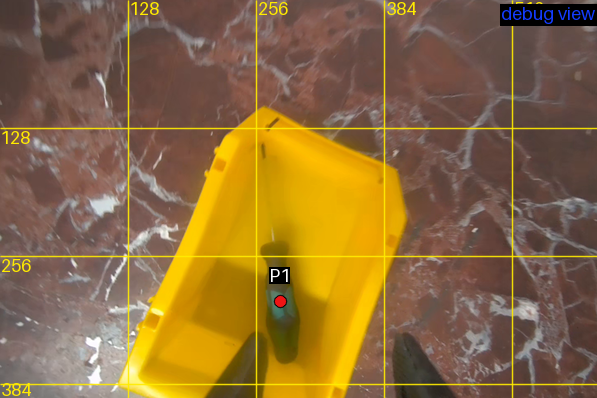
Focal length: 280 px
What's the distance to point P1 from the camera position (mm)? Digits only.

211

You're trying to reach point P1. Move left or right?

left

